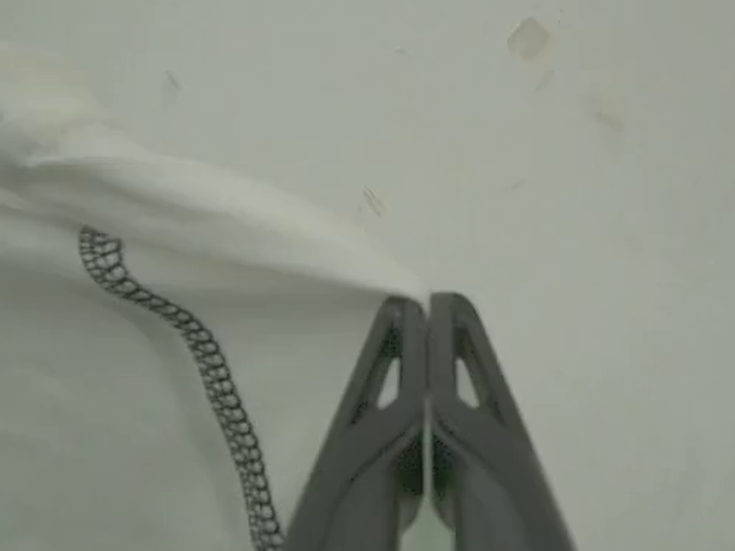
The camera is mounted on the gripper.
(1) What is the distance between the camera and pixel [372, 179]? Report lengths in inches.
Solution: 16 in
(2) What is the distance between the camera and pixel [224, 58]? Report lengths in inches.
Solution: 17 in
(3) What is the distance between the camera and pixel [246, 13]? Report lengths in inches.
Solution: 16 in
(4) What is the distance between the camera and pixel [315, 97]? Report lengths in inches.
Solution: 16 in
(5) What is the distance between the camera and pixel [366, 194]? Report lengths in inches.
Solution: 16 in
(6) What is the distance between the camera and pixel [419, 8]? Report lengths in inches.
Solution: 15 in
